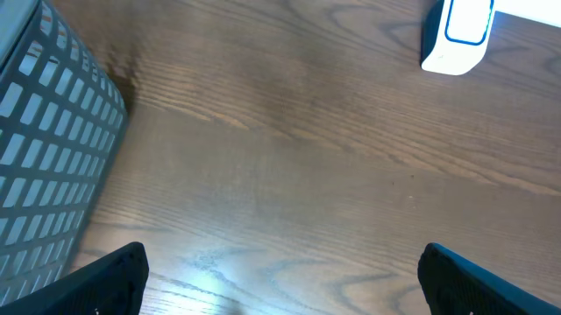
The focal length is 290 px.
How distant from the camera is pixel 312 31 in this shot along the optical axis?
50.8 cm

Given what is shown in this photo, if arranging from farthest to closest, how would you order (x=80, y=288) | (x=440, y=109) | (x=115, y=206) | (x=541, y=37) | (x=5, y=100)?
(x=541, y=37)
(x=440, y=109)
(x=115, y=206)
(x=5, y=100)
(x=80, y=288)

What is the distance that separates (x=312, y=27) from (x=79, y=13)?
0.394 meters

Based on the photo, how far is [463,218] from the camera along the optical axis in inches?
19.09

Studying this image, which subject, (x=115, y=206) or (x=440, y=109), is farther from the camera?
(x=440, y=109)

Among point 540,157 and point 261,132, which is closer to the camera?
point 261,132

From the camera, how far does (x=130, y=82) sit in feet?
1.505

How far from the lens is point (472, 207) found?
49.0 centimetres

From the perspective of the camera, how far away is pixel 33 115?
0.239 m

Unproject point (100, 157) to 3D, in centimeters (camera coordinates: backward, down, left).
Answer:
(-38.4, -0.1, 24.8)

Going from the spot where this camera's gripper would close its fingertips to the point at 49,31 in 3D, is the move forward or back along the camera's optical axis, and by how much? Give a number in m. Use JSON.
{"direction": "forward", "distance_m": 0.136}

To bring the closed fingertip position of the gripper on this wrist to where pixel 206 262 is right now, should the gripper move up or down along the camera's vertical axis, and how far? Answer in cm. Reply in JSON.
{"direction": "down", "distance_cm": 12.5}

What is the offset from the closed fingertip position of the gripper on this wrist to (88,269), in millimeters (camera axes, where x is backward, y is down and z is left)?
(23, -5, 49)

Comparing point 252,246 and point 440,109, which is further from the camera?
point 440,109

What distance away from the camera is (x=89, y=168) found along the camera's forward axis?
14.28 inches

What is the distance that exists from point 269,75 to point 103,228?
354 millimetres

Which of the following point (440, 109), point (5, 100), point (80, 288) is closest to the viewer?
point (80, 288)

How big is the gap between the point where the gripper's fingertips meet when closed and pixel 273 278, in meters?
0.376

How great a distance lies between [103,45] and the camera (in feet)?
1.521

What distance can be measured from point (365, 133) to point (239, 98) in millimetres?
222

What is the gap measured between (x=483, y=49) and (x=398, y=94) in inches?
5.77

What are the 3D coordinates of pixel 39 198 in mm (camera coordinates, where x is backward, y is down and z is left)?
(-279, 40, 241)

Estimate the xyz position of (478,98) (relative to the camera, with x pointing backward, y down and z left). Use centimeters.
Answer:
(-52.4, -11.1, -36.3)

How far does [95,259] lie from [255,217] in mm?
243

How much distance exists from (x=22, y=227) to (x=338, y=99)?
0.444 metres

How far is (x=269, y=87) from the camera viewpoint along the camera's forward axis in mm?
483

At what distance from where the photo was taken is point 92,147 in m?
0.352
